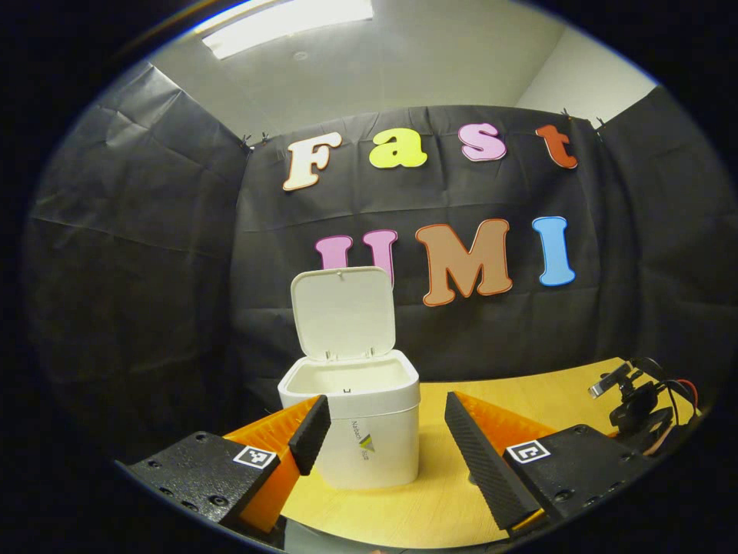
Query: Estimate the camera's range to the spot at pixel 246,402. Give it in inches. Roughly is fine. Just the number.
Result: 35
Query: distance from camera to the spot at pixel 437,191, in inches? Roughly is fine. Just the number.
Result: 31
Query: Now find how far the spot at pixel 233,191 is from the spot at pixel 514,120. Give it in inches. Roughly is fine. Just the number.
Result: 51
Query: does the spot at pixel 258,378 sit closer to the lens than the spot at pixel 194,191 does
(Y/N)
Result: N
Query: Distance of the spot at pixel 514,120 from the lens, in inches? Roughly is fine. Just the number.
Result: 27
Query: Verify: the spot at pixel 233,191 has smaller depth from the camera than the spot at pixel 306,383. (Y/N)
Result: N
